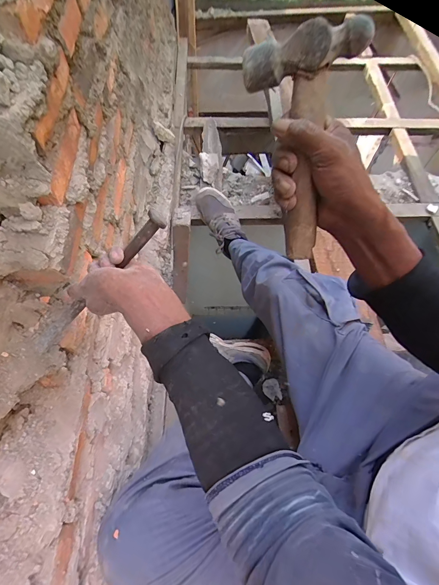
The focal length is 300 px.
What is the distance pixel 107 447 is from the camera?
0.553m

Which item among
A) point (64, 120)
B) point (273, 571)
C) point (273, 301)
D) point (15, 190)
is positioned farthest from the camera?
point (273, 301)

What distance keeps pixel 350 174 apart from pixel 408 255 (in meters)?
0.119

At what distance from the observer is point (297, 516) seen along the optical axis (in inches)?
9.30

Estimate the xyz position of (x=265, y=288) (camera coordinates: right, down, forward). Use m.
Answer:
(0.102, -0.009, 0.674)

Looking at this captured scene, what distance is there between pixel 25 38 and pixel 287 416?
0.733 meters

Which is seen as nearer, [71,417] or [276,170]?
[276,170]

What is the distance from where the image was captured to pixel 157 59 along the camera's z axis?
1.095 meters

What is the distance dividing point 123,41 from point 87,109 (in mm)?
343

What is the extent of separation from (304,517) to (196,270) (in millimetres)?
1656

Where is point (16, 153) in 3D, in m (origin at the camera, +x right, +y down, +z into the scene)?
(-0.256, -0.175, 0.380)

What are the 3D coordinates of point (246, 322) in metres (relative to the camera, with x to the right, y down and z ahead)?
(0.197, 0.217, 2.199)

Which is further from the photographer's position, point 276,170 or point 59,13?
point 59,13

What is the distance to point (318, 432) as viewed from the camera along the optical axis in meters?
0.479

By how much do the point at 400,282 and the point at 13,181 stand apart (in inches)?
20.11

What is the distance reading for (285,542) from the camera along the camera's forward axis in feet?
0.733

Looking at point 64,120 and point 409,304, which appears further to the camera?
point 64,120

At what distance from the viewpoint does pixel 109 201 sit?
0.645 meters

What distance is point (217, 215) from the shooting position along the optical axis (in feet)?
3.329

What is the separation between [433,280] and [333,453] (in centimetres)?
28.9

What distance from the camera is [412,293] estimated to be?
347mm

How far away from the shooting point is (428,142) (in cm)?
223.2

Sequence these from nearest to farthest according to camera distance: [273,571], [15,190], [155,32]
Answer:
[273,571] → [15,190] → [155,32]
